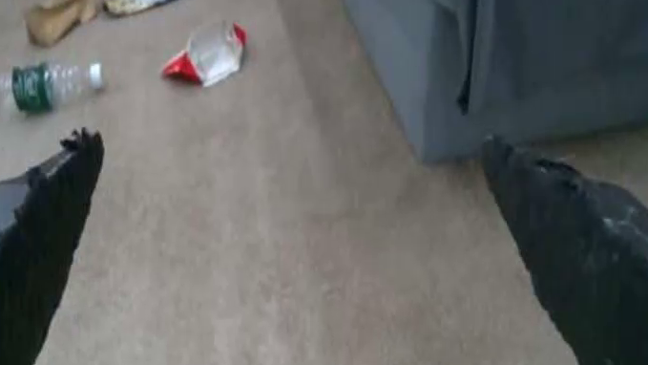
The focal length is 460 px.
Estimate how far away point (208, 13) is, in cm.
98.9
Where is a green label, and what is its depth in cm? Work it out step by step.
Position in the image: (30, 79)
Edge pixels: (13, 91), (48, 87)
Apparent size = √((48 - 13)² + (91 - 87)²) = 35 px
Actual size ≈ 5.7 cm
Depth = focal length × actual size / apparent size = 460 × 5.7 / 35 = 74.9 cm
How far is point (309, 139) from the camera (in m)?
0.68
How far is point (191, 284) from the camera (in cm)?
54.0
